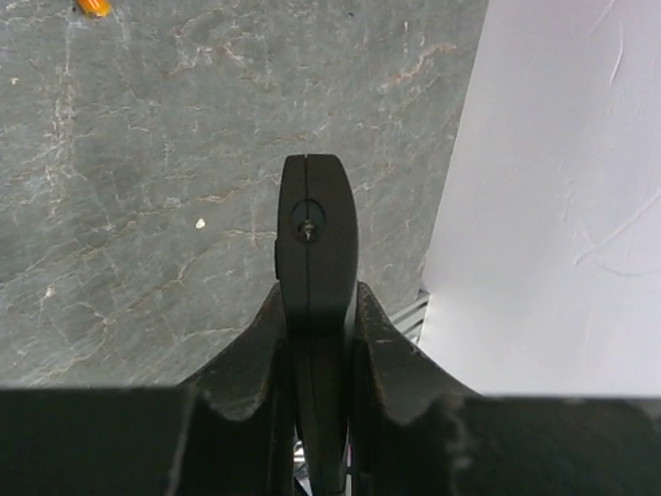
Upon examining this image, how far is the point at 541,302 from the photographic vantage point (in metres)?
0.717

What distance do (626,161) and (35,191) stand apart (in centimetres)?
64.9

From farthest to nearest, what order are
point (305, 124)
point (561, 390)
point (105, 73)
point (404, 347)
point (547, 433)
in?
point (561, 390)
point (305, 124)
point (105, 73)
point (404, 347)
point (547, 433)

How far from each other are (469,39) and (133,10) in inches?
19.79

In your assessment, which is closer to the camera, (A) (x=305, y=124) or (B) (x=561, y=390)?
(A) (x=305, y=124)

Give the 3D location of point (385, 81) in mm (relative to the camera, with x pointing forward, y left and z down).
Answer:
(476, -50, -153)

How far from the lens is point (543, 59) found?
0.661 meters

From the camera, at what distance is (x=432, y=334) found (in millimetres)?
802

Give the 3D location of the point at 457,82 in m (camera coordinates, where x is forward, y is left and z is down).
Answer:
(0.644, -0.158, -0.206)

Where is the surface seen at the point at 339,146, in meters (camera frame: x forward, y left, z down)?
(0.439, -0.008, -0.085)

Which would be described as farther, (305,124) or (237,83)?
(305,124)

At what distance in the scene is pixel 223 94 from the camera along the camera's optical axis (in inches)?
11.98

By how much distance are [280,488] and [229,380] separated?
0.021 meters

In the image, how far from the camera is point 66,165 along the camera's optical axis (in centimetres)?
23.3

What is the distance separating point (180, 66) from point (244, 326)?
0.199 meters

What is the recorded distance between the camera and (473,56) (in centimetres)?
66.8

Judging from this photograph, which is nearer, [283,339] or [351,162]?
[283,339]

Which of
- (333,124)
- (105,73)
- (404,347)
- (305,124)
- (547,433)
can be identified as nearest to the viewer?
(547,433)

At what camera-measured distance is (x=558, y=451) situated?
0.032 m

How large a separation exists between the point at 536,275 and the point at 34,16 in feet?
2.164

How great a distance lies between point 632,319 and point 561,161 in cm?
22.1

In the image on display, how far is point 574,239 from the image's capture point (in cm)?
68.2

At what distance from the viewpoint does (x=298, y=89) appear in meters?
0.366
